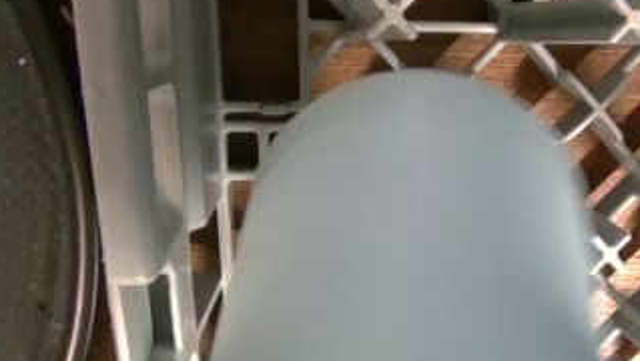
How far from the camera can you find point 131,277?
0.443 ft

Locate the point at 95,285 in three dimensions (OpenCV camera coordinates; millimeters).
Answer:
(-74, 36, 227)

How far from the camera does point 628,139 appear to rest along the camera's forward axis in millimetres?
229

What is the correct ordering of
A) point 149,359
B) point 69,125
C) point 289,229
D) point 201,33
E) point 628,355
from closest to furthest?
1. point 289,229
2. point 149,359
3. point 201,33
4. point 69,125
5. point 628,355

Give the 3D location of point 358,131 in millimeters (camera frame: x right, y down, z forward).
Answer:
(7, -9, 116)

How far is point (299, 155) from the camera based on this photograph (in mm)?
121

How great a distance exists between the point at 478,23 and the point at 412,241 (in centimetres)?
13.4

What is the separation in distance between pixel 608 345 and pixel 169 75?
7.75 inches

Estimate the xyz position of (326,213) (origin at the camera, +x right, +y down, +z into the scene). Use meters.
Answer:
(0.001, 0.005, 0.105)

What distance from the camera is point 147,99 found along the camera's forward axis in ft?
0.447

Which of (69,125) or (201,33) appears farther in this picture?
(69,125)

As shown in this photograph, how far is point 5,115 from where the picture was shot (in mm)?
225

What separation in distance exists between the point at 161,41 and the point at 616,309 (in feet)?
0.620

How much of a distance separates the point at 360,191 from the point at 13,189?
16.6 cm

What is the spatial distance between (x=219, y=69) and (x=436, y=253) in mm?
135

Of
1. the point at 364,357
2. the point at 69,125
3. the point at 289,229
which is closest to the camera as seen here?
the point at 364,357

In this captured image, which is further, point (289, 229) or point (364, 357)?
point (289, 229)

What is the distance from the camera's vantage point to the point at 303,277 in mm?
98

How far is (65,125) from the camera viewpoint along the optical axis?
21.7 cm

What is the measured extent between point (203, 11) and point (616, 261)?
0.171 m

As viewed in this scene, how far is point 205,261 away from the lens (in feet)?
0.743

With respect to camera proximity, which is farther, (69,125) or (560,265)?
(69,125)

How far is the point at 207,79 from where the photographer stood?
0.653 ft
